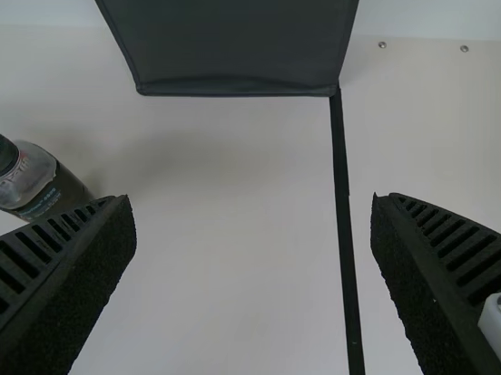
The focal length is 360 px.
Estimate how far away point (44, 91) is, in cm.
52.1
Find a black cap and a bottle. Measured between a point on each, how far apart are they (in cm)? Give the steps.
Black cap: pixel (2, 150), depth ≈ 30.0 cm
Bottle: pixel (30, 186), depth ≈ 32.5 cm
Offset in the image plane ≈ 3.1 cm
Depth offset = 32.5 - 30.0 = 2.5 cm
Total distance = √(offset in the image plane² + depth offset²) = √(3.1² + 2.5²) = 4.0 cm
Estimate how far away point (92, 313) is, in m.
0.087
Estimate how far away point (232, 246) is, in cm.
43.6
